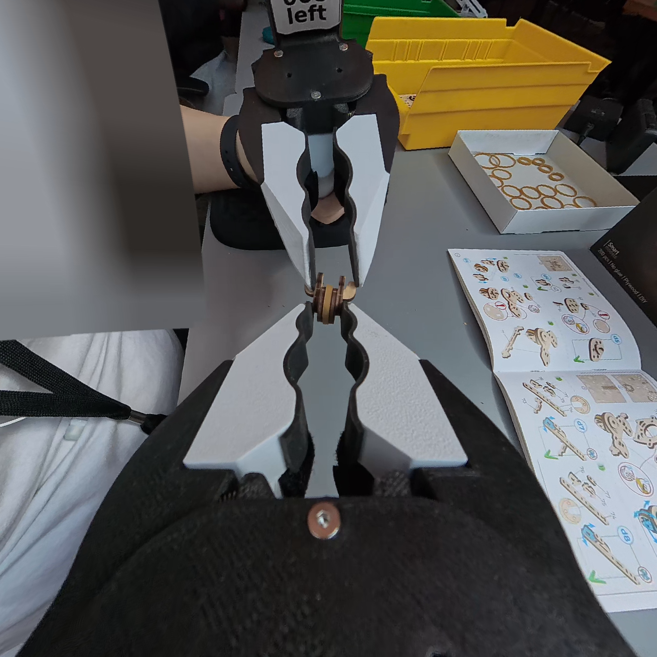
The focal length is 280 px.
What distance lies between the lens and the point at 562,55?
1.426 ft

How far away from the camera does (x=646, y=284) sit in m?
0.283

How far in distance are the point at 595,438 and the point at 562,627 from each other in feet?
0.820

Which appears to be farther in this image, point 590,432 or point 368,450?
point 590,432

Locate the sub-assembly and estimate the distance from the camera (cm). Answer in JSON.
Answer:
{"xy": [329, 298], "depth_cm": 13.9}

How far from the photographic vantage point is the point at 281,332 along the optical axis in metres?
0.109

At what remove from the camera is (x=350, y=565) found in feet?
0.147

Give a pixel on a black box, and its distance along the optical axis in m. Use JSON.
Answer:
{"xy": [632, 256], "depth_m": 0.293}

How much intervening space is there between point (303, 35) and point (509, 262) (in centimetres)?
28.3

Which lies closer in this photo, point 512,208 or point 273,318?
point 273,318

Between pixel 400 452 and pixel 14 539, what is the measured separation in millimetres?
259

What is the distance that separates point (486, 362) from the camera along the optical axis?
0.250 meters

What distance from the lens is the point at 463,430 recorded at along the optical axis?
7.1 centimetres

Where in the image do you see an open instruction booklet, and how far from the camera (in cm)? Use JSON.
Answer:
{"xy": [551, 337], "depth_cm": 25.2}

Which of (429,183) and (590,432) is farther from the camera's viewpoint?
(429,183)

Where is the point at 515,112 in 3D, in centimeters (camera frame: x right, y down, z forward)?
(28.3, -32.7, 41.7)

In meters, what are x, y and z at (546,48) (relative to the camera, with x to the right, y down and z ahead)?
(0.359, -0.460, 0.452)

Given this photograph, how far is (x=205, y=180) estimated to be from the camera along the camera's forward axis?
1.024 feet

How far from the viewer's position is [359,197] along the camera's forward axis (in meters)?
0.146

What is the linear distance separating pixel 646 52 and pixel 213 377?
2.687m
